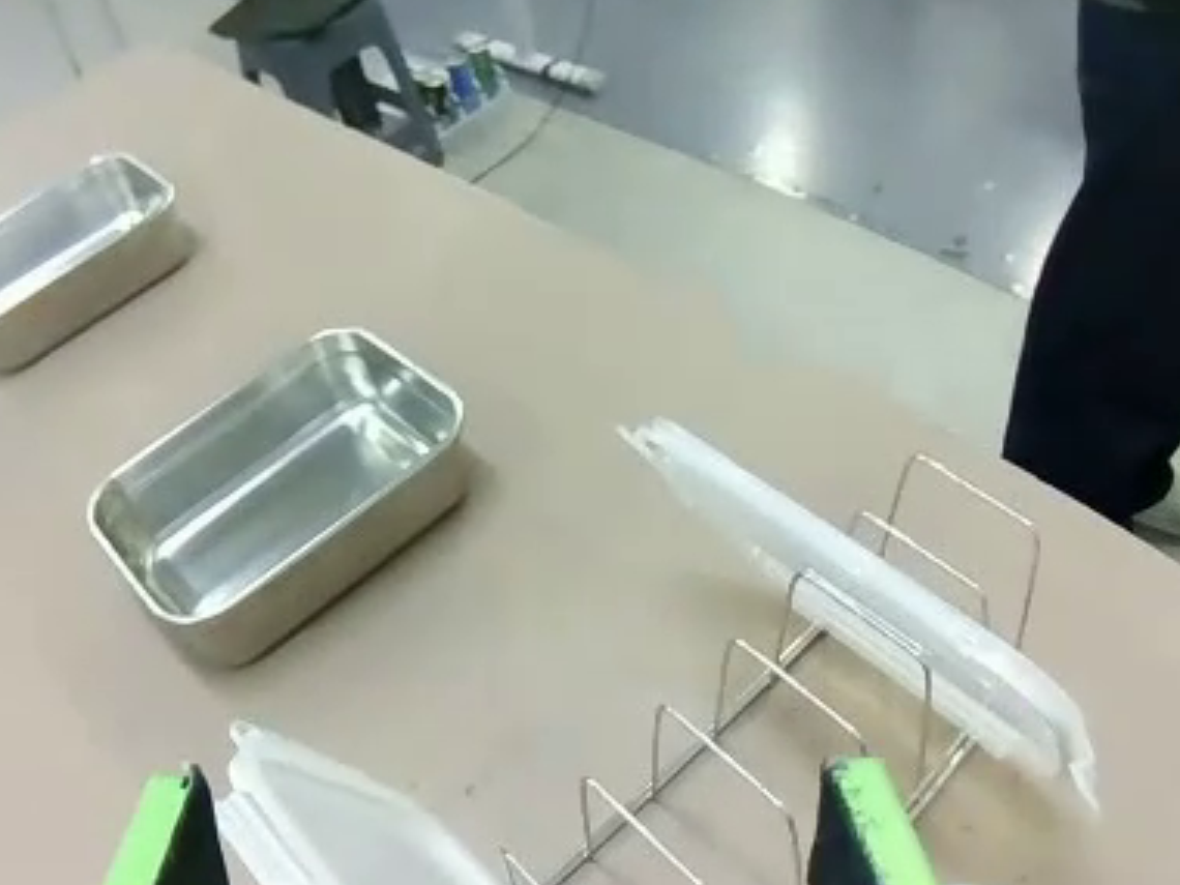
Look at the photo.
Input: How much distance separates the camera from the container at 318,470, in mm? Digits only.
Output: 629
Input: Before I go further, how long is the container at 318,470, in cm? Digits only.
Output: 19.5
